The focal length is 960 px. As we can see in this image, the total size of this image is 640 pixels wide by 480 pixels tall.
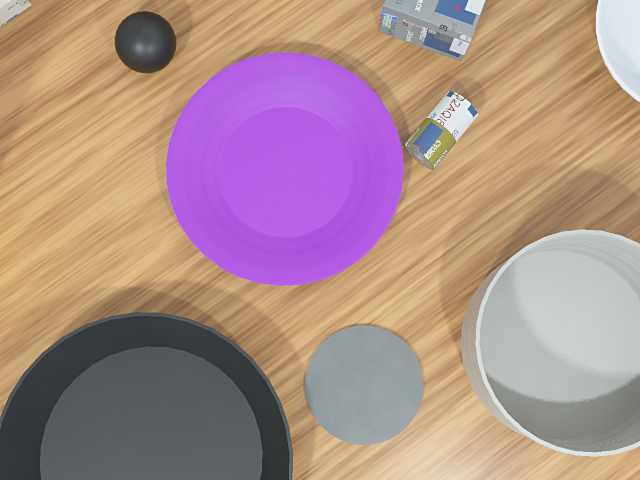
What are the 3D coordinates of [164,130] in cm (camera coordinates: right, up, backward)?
(-13.6, 9.6, -84.0)

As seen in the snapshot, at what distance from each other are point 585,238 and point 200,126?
334 millimetres

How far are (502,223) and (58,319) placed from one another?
0.39 metres

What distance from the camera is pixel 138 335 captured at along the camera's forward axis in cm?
79.7

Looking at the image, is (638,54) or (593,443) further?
(638,54)

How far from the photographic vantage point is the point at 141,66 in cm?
81.1

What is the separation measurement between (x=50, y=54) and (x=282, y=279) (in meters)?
0.29

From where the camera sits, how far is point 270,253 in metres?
0.82

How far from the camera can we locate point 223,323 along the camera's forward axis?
81.9 centimetres

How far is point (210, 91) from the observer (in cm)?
82.5

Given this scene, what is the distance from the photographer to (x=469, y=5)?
78.8 centimetres

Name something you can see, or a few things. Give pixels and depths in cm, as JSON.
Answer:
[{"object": "ball", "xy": [145, 42], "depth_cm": 79.8}, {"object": "coaster", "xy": [364, 385], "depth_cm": 80.8}]

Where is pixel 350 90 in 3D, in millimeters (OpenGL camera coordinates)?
(26, 129, -827)

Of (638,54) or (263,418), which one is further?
(638,54)

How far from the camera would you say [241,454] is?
2.626ft

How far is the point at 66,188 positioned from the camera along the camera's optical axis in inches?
32.83

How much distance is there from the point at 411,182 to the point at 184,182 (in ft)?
0.64
